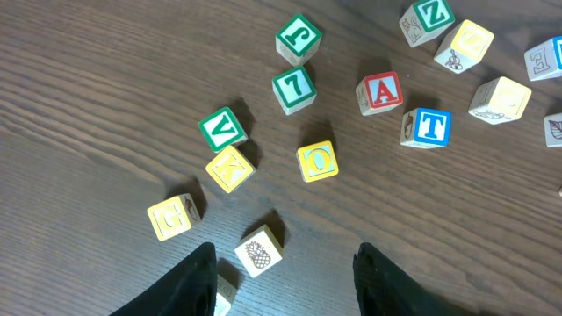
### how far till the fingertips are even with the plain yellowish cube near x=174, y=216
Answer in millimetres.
123

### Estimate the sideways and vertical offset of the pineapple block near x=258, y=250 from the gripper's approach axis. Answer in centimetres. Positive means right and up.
-2.0, -10.2

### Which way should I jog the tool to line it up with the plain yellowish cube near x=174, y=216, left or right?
left

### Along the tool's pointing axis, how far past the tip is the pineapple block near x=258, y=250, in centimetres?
10.9

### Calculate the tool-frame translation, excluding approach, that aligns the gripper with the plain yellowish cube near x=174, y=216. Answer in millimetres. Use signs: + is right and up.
-91, -77

